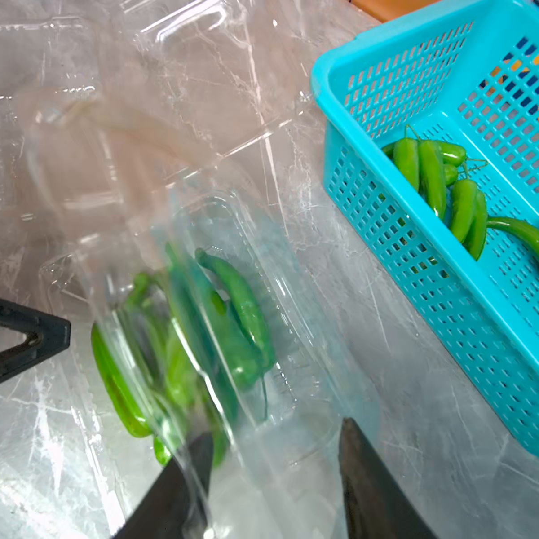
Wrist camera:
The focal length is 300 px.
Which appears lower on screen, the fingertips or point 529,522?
Point 529,522.
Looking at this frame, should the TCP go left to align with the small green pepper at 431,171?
No.
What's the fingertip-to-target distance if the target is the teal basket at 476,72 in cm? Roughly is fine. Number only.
39
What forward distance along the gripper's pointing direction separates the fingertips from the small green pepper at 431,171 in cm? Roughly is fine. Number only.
22
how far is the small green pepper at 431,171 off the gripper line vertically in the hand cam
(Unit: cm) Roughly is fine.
up: 3
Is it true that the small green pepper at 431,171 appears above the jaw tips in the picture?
Yes.
